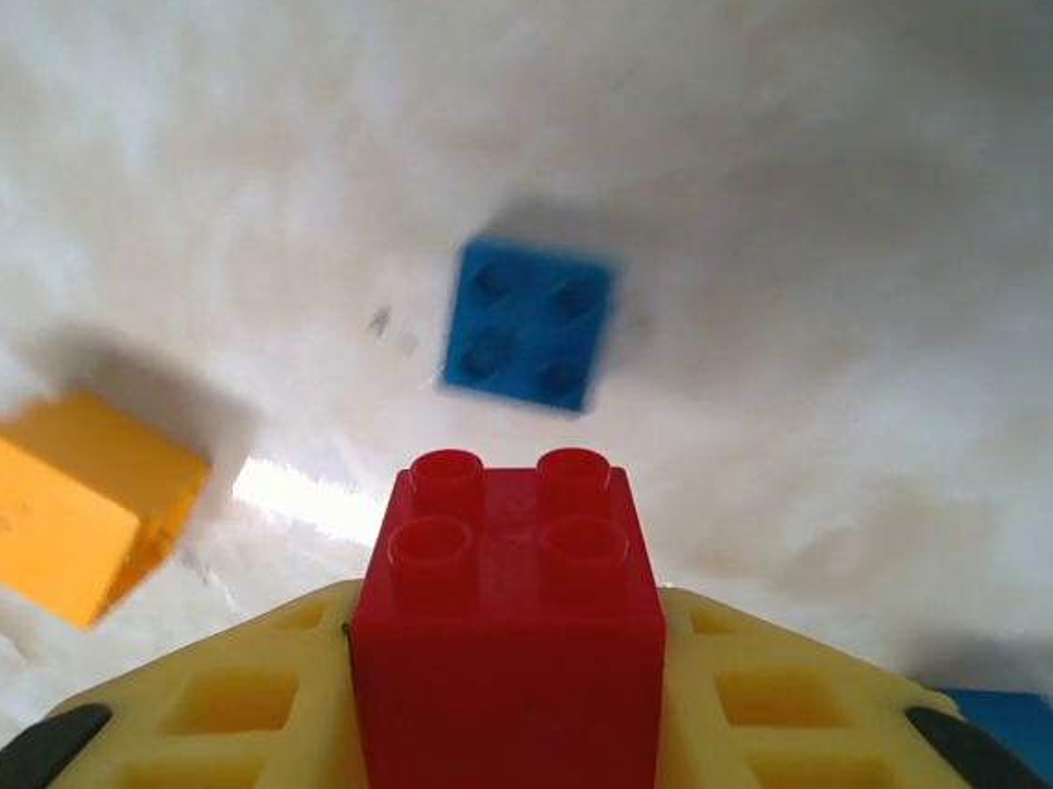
the blue lego near (532, 307) depth (from camera): 14.5 centimeters.
the blue lego near (532, 307) physical width: 3.1 centimeters.
the red lego near (508, 627) depth from viewpoint: 6.8 centimeters.
